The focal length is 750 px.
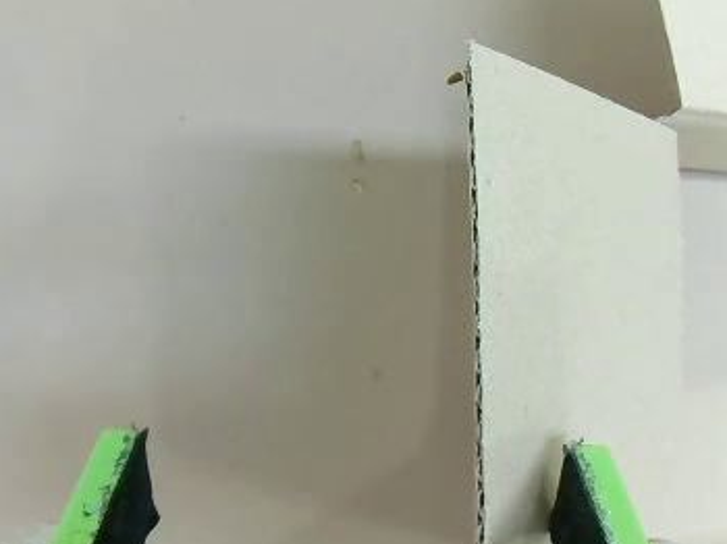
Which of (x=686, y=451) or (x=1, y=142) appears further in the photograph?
(x=686, y=451)

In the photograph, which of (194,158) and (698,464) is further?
(698,464)

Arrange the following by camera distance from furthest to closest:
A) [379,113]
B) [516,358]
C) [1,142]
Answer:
[379,113], [1,142], [516,358]

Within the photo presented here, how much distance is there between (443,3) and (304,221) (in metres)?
0.117

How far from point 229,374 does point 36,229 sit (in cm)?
9.6

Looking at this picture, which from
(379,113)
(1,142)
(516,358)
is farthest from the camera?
(379,113)

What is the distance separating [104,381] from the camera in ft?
0.921

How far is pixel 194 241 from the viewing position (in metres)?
0.290

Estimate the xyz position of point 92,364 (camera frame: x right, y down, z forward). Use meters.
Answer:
(-0.105, 0.036, 0.280)

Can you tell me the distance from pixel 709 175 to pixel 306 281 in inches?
8.18

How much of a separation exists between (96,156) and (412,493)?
0.624 ft

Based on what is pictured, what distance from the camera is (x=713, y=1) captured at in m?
0.235

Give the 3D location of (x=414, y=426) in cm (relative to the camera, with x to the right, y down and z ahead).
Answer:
(2.2, 6.5, 31.2)

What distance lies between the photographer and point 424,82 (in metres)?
0.316

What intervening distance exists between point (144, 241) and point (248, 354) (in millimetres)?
60

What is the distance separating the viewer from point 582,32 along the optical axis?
337 mm

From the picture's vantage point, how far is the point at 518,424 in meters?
0.146

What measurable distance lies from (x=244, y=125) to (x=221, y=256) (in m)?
0.053

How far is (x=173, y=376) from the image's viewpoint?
0.944 ft

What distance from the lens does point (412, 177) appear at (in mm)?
313

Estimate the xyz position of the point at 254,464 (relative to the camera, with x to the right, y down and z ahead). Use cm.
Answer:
(-4.3, 7.7, 29.5)

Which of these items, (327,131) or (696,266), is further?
(696,266)

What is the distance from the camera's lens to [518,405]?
0.146 meters
